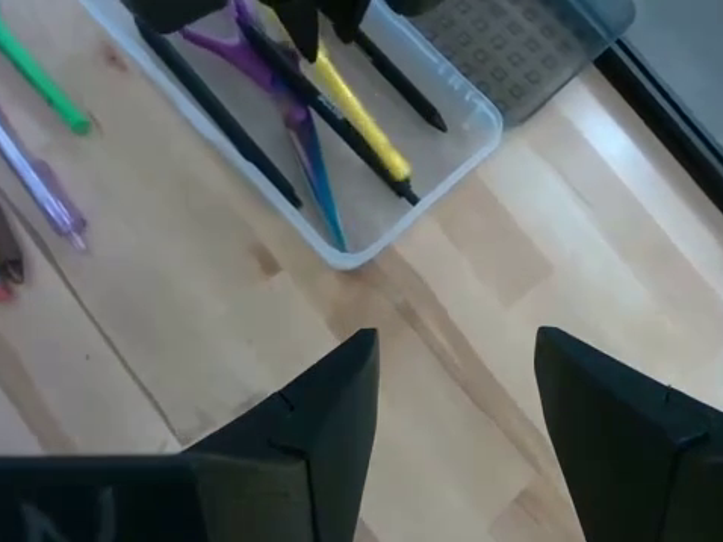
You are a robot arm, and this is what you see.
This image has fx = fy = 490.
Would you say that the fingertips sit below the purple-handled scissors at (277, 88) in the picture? yes
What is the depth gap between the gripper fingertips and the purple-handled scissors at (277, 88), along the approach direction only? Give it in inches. 8.1
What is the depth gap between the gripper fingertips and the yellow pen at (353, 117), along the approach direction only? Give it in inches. 7.9
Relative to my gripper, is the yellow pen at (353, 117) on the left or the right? left
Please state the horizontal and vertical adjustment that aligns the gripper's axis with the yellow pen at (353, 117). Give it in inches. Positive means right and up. (-2.0, 1.6)
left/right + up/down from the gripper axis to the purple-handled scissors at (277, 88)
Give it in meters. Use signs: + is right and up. (-0.096, 0.055)
